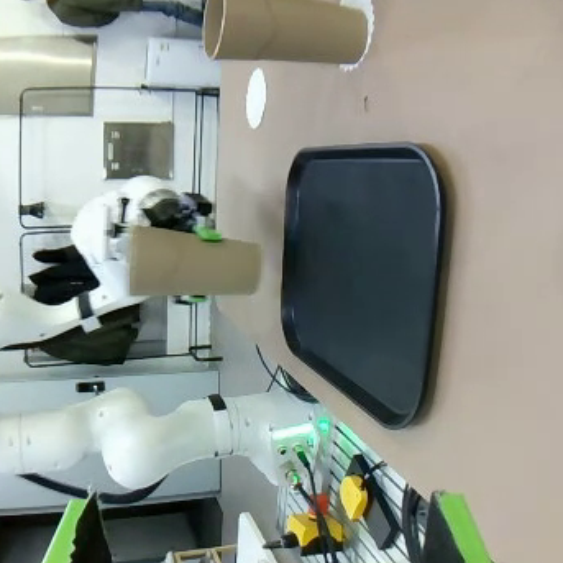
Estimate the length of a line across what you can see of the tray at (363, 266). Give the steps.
True size ≈ 26.4 cm
Edges: (355, 401), (368, 145)
Size in the image = √((368 - 355)² + (401 - 145)²) = 256 px
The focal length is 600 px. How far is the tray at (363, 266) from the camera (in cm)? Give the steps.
Distance from the camera = focal length × true size / size in the image = 600 × 26.4 / 256 = 61.9 cm
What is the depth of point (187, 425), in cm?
101.2
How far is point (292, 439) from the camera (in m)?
1.051
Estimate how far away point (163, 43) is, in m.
3.766
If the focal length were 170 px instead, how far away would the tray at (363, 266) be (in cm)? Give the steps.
Distance from the camera = focal length × true size / size in the image = 170 × 26.4 / 256 = 17.5 cm
